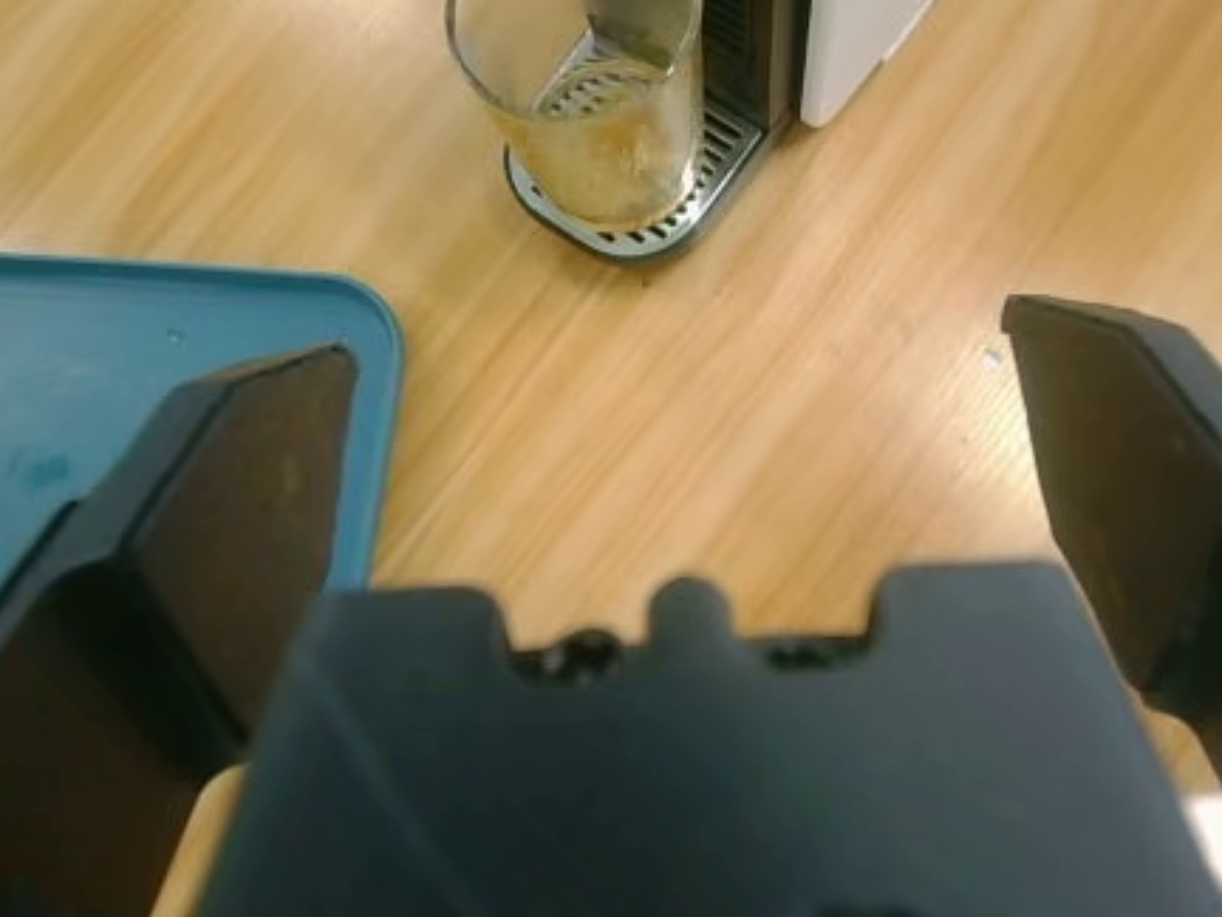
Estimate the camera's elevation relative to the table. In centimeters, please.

Roughly 31.1cm.

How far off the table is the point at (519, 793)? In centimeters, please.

Roughly 26.2cm.

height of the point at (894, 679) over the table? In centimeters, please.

Roughly 25.6cm.

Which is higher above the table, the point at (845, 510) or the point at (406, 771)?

The point at (406, 771).

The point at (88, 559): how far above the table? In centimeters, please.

Roughly 24.3cm.

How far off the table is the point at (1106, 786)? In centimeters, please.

Roughly 26.0cm.

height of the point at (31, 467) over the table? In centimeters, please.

Roughly 0.0cm.

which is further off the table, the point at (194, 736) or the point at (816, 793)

The point at (816, 793).

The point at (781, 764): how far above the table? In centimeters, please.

Roughly 26.0cm.

